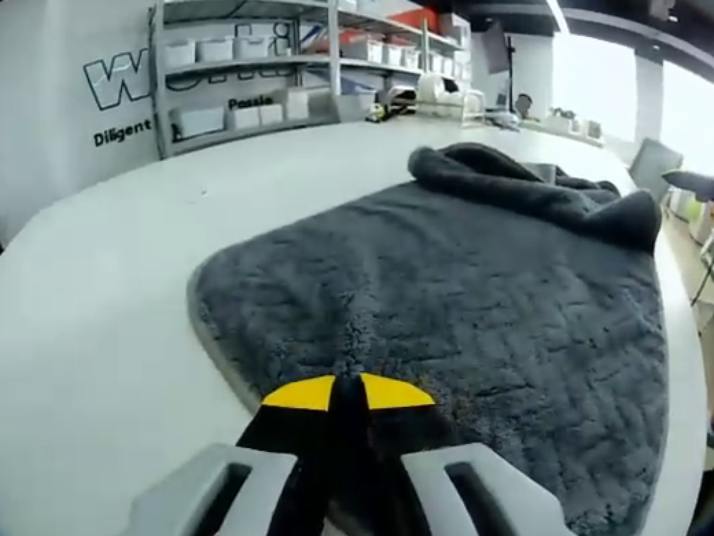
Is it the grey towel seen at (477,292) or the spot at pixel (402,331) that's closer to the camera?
The spot at pixel (402,331)

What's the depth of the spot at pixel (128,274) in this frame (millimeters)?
202mm

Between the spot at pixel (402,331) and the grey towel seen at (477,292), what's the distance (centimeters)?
6.0cm

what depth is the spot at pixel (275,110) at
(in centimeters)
224.0cm

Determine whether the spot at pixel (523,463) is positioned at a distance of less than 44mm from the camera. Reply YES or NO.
NO

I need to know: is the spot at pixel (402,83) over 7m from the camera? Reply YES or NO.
NO

